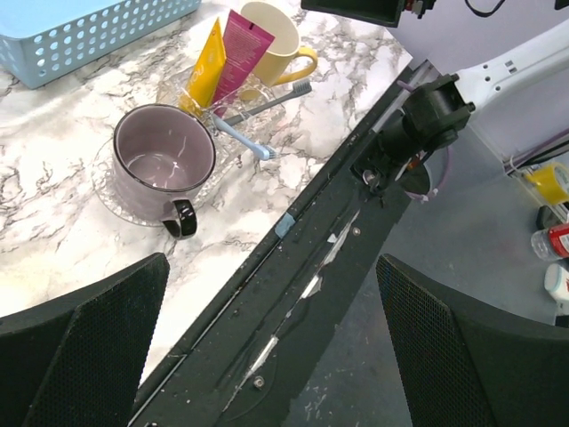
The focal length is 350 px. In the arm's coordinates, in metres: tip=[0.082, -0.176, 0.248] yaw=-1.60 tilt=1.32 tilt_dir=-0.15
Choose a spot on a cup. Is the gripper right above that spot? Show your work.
Cup: at (163, 147)
Spot straight below the gripper: (171, 325)
Gap right in the picture ≈ -0.039 m
Gap up in the picture ≈ 0.176 m
Picture right, in the arm's axes = (cos(yaw), sin(yaw)) = (cos(-1.60), sin(-1.60)) = (-0.029, -1.000)
Picture up, in the arm's axes = (-sin(yaw), cos(yaw)) = (1.000, -0.029)
Move = gap right × picture right + gap up × picture up = -0.039 × (-0.029, -1.000) + 0.176 × (1.000, -0.029) = (0.177, 0.034) m
New position = tip + move = (0.082, -0.176) + (0.177, 0.034) = (0.259, -0.142) m
Distance to move = √(0.177² + 0.034²) = 0.180 m
Lined up (within 0.02 m)? 0.180 ≥ 0.02, so no
